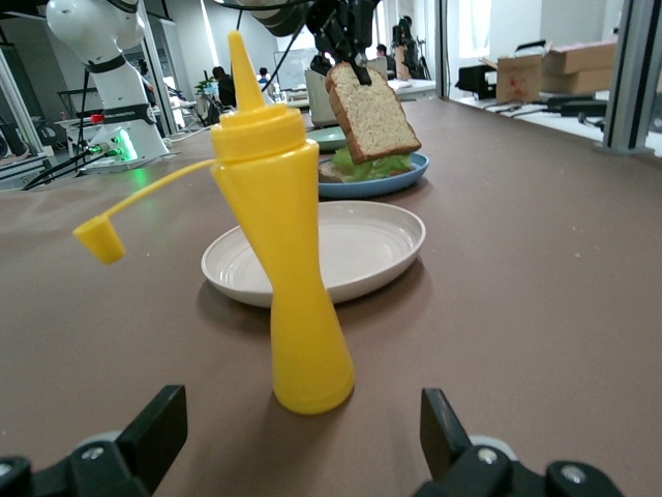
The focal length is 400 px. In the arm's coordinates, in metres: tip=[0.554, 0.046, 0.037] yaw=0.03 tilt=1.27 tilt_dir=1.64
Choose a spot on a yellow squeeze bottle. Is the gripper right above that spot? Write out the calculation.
Yellow squeeze bottle: pixel (265, 170)
Where the gripper would land: (320, 457)
Error right in the picture ≈ -0.002 m
Error up in the picture ≈ 0.020 m
Picture right, in the arm's axes = (cos(yaw), sin(yaw)) = (cos(0.03), sin(0.03)) = (1.000, 0.030)
Picture up, in the arm's axes = (-sin(yaw), cos(yaw)) = (-0.030, 1.000)
Move = error right · picture right + error up · picture up = -0.002 · (1.000, 0.030) + 0.020 · (-0.030, 1.000) = (-0.003, 0.020) m
New position = tip + move = (0.554, 0.046) + (-0.003, 0.020) = (0.551, 0.066) m
Length of the move = √((-0.003)² + 0.020²) = 0.02022 m
Lined up (within 0.02 m)? 0.02022 ≥ 0.02, so no
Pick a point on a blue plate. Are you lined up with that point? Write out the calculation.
Blue plate: pixel (375, 186)
Where the gripper would land: (320, 457)
Error right in the picture ≈ 0.066 m
Error up in the picture ≈ 0.376 m
Picture right, in the arm's axes = (cos(yaw), sin(yaw)) = (cos(0.03), sin(0.03)) = (1.000, 0.030)
Picture up, in the arm's axes = (-sin(yaw), cos(yaw)) = (-0.030, 1.000)
Move = error right · picture right + error up · picture up = 0.066 · (1.000, 0.030) + 0.376 · (-0.030, 1.000) = (0.055, 0.378) m
New position = tip + move = (0.554, 0.046) + (0.055, 0.378) = (0.609, 0.424) m
Length of the move = √(0.055² + 0.378²) = 0.382 m
Lined up (within 0.02 m)? 0.382 ≥ 0.02, so no
